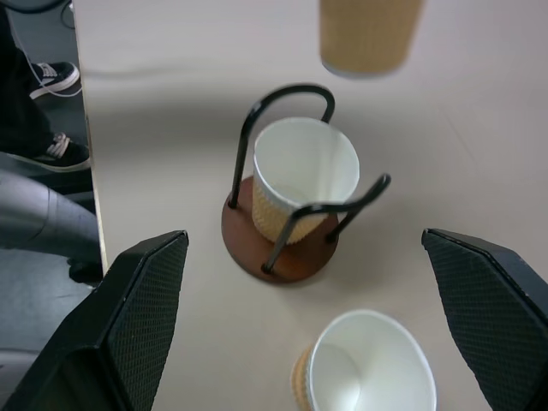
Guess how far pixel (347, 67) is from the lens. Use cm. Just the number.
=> 20.3
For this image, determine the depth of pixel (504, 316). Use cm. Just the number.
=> 6.8
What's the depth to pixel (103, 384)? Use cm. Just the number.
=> 5.8
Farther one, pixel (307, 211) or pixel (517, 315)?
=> pixel (307, 211)
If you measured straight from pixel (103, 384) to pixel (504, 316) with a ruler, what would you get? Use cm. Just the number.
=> 7.8
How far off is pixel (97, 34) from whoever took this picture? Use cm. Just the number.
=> 37.4
